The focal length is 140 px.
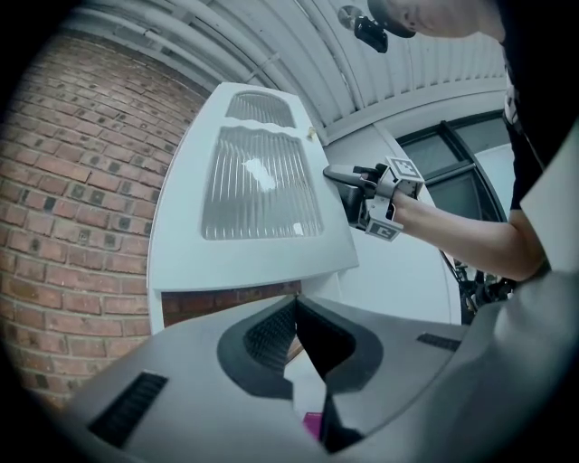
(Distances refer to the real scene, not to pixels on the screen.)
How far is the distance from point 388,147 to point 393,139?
0.12 metres

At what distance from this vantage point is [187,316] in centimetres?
32.8

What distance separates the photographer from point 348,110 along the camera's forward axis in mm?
1262

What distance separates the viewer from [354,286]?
107.9 cm

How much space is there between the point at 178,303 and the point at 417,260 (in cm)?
143.6

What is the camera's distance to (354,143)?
4.437 ft

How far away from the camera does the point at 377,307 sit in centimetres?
92.9

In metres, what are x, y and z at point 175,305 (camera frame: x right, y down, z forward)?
(-0.356, 0.230, 0.312)

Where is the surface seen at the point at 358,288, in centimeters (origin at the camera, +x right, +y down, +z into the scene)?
(57.1, 49.8, 105.4)

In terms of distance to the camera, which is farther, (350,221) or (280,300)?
(350,221)

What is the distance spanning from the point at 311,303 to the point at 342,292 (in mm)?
942

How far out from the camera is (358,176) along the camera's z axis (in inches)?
8.99

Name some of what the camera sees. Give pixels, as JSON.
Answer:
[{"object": "door", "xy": [253, 199]}]

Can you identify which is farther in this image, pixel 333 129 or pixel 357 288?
pixel 333 129

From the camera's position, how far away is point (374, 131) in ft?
4.03

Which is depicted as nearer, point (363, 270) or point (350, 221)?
point (350, 221)

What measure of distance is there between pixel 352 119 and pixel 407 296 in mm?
1900

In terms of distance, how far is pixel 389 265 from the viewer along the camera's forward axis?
3.145 feet
